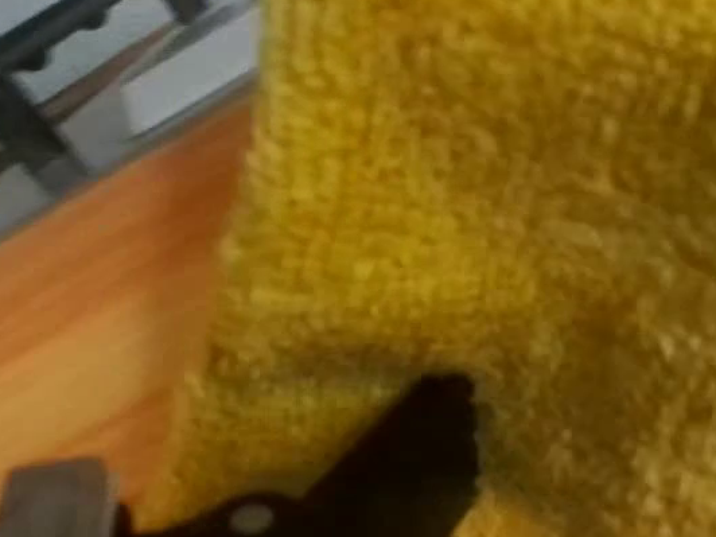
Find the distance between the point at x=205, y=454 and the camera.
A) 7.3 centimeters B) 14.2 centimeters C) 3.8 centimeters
B

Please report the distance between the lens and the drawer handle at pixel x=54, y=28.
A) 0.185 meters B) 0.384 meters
B

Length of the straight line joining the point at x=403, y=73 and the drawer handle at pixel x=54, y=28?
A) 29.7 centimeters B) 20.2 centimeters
A

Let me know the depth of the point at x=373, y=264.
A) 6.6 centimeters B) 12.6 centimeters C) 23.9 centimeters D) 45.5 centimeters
B

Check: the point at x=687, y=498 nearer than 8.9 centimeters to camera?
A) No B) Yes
A

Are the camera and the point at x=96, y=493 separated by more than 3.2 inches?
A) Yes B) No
A

